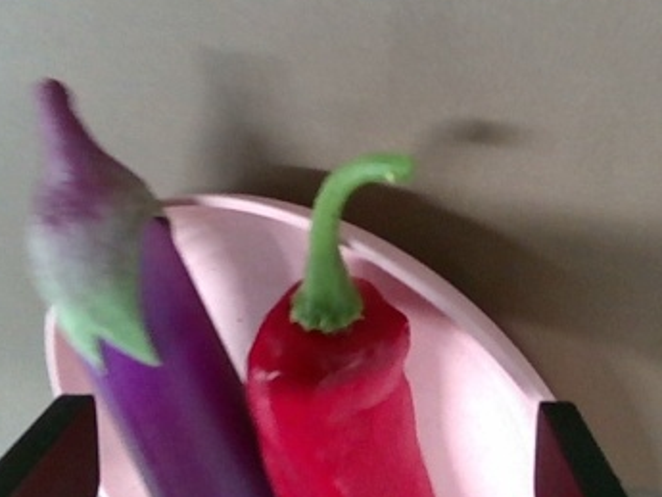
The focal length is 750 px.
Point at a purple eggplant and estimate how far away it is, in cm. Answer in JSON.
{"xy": [114, 281], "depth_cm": 17.6}
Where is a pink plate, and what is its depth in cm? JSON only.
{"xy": [476, 386], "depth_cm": 20.5}
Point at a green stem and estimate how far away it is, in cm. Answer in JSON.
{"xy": [327, 304], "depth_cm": 17.3}
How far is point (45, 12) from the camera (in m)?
0.235
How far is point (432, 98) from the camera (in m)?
0.186
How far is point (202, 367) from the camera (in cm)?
19.2
